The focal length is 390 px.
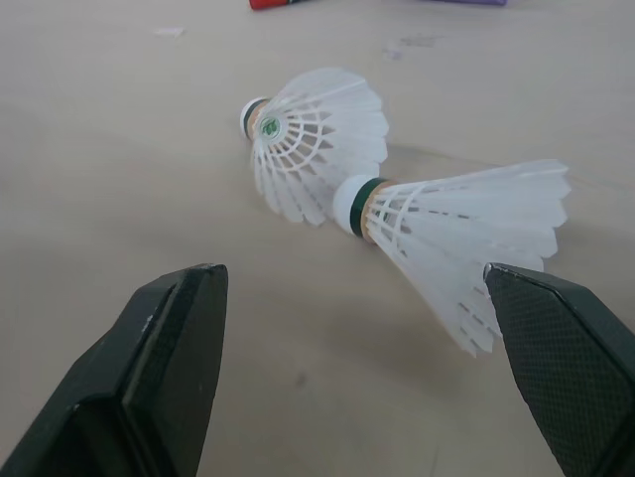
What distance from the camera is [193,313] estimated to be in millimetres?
72

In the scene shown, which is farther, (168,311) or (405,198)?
(405,198)

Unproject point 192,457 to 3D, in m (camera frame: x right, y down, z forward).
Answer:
(-0.023, 0.039, 0.069)

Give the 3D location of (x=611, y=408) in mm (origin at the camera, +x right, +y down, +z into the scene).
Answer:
(45, 26, 59)

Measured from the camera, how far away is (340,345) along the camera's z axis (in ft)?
0.395

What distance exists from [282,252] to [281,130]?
0.187 ft

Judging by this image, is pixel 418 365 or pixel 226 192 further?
pixel 226 192

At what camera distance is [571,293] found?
7.3 centimetres

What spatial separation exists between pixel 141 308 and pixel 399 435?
7.3cm

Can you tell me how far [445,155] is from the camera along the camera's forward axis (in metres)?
0.187

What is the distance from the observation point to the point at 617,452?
0.195 feet

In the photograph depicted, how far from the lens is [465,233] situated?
0.380 ft

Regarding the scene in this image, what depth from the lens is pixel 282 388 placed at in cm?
11.0

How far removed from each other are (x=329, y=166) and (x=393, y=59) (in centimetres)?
13.6

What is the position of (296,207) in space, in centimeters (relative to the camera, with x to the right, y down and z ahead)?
(-1.0, -1.4, 16.5)

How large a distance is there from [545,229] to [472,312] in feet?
0.119

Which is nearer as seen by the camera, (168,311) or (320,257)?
(168,311)

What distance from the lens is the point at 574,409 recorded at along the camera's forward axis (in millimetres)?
67

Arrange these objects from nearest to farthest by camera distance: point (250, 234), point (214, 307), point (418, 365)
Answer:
1. point (214, 307)
2. point (418, 365)
3. point (250, 234)

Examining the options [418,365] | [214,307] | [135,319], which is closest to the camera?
[135,319]

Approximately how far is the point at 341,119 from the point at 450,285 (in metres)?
0.088

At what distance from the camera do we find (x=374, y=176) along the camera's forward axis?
167 millimetres

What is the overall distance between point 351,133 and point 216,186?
0.066 meters
